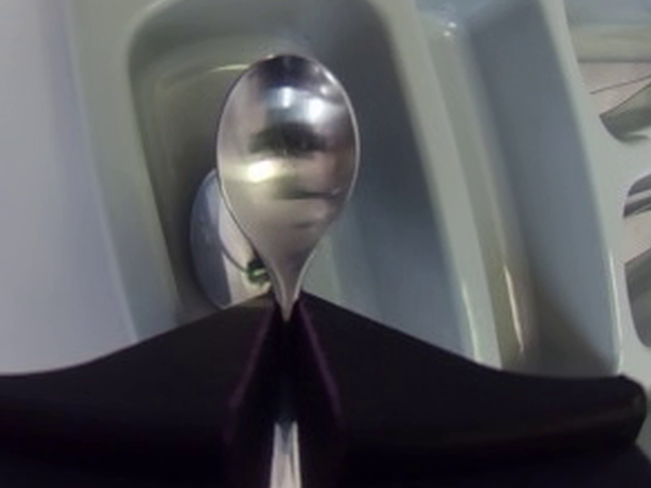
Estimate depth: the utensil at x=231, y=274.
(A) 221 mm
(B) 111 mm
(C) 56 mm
(B) 111 mm

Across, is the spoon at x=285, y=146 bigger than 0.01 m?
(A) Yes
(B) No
(A) Yes

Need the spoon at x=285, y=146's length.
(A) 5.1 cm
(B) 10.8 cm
(A) 5.1 cm

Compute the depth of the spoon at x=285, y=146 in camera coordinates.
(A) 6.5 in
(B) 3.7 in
(B) 3.7 in

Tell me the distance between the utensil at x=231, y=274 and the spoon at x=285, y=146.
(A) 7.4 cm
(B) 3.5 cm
(B) 3.5 cm

